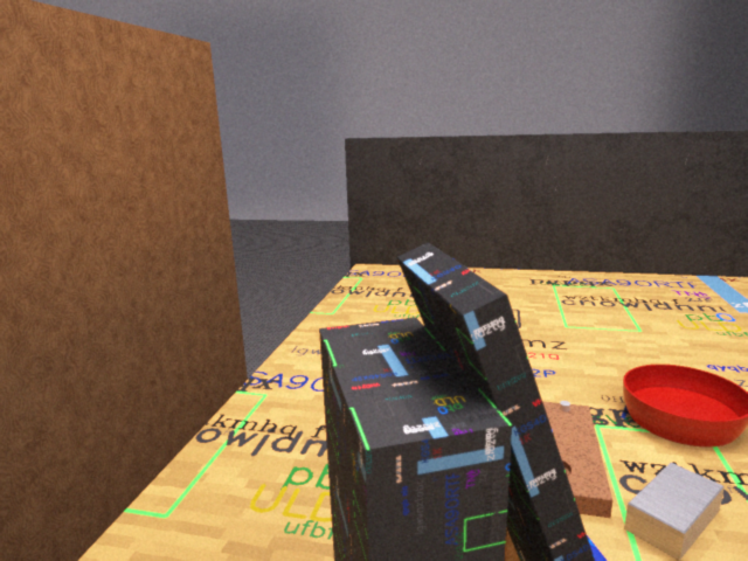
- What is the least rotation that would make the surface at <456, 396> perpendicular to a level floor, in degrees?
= 90
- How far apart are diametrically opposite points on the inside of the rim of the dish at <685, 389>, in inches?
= 3.8
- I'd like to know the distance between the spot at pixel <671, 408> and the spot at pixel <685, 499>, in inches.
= 5.8
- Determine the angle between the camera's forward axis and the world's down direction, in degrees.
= 73
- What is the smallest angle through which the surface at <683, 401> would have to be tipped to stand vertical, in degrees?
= 90
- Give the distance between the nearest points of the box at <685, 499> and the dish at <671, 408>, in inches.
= 2.2
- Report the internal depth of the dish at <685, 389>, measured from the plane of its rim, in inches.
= 0.9
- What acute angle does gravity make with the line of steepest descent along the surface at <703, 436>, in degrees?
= 17
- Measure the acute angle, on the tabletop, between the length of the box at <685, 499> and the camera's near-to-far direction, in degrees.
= 51
